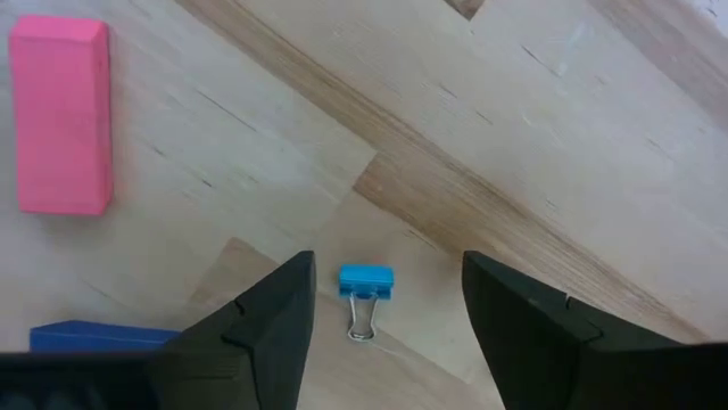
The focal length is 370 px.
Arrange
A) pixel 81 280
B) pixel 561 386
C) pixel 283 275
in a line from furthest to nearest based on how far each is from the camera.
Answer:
pixel 81 280, pixel 283 275, pixel 561 386

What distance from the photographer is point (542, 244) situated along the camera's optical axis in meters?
0.113

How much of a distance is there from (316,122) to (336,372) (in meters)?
0.077

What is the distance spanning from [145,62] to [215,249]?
5.4 cm

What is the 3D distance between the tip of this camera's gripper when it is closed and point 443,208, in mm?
21

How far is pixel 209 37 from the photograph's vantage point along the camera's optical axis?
3.83 inches

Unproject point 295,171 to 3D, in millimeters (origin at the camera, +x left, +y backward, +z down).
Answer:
(19, -104, -9)

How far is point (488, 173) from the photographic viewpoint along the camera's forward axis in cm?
10.8

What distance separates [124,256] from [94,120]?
0.126ft

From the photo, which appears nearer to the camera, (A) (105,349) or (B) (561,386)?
(B) (561,386)

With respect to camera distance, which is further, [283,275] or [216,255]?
[216,255]

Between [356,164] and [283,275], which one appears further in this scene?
[356,164]

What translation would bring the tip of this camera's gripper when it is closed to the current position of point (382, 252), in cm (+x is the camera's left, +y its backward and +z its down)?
(0.5, -0.1, -0.4)

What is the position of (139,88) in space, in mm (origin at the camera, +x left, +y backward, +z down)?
(60, -98, -30)

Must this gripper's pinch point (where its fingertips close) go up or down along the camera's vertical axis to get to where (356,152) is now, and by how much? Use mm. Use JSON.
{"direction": "up", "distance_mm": 33}

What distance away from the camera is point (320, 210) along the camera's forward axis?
107 mm

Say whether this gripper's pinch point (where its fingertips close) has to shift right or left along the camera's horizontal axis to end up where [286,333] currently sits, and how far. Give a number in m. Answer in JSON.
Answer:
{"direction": "left", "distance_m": 0.026}

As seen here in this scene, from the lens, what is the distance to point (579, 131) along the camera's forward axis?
0.355ft

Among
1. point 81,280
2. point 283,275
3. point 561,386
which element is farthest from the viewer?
point 81,280

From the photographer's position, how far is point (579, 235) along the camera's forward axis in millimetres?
113

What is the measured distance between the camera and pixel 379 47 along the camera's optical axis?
0.101 meters

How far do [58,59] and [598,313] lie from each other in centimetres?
13.5

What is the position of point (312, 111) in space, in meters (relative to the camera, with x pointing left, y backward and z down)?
(0.014, -0.102, -0.025)

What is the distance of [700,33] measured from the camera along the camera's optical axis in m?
0.106

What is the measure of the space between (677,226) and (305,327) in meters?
0.118

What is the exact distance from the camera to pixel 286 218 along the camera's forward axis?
10.6 cm

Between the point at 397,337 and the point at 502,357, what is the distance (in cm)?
3.8
